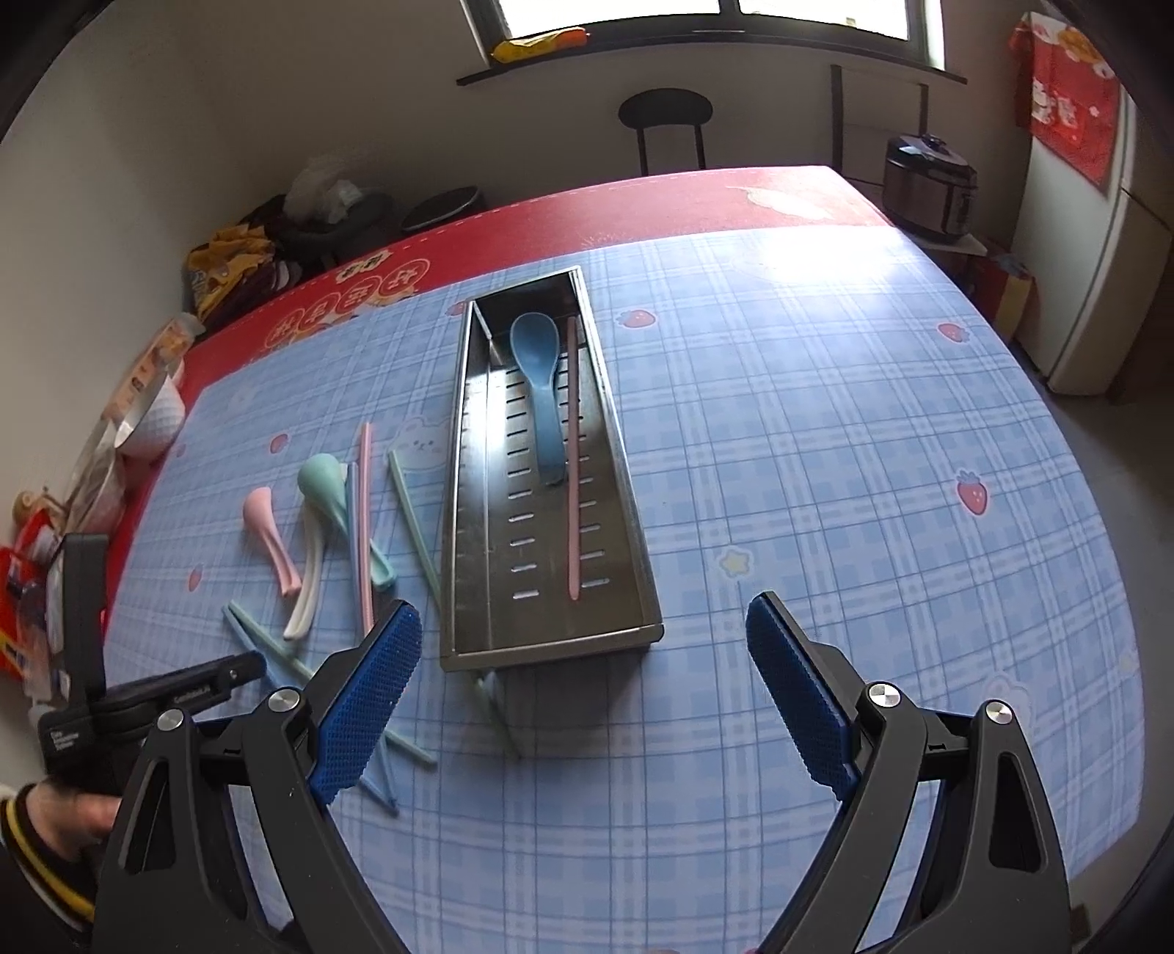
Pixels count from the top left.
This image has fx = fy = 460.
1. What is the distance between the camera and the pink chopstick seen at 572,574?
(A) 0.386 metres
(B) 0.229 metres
B
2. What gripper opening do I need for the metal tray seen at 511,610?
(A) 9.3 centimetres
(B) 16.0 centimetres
A
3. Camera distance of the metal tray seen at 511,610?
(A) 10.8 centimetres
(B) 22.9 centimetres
B
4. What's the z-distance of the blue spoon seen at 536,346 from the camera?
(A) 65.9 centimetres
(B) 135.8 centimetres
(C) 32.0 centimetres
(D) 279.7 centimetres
C
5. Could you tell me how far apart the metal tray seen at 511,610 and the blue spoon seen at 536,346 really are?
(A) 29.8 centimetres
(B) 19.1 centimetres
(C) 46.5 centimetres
B
